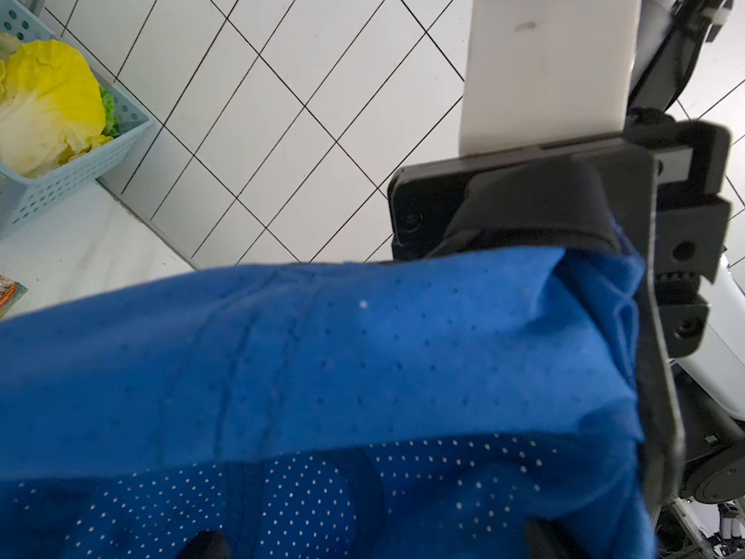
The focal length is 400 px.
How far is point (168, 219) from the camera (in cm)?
65.1
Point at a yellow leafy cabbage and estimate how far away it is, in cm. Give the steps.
Position in the image: (37, 118)
Edge pixels: (3, 60), (57, 166)
Apparent size = sqrt((57 - 3)**2 + (166 - 60)**2) = 119 px
Physical size ~ 11.8 cm
Depth = focal length * physical size / apparent size = 400 * 11.8 / 119 = 39.7 cm
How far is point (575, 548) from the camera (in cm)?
8.1
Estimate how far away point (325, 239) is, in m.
0.635
